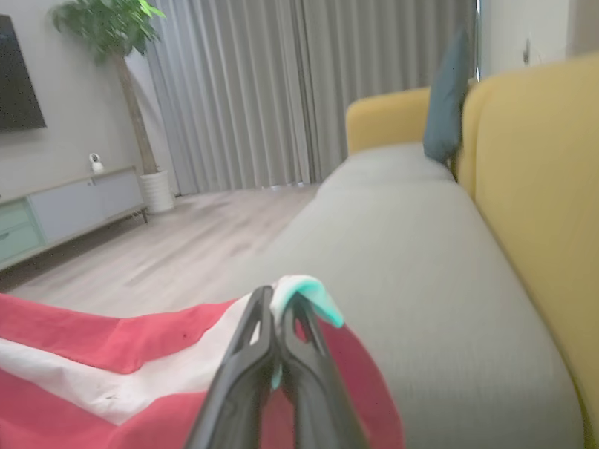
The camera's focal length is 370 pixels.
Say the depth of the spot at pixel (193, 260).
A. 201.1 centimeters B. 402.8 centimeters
A
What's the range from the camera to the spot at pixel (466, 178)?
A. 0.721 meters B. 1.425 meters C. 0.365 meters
B
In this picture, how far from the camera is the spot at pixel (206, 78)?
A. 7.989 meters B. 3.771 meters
B
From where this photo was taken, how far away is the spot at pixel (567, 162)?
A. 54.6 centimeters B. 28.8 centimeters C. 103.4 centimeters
A
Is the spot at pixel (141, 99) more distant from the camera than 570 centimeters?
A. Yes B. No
B
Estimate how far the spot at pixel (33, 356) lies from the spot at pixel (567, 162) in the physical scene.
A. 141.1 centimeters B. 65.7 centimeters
B
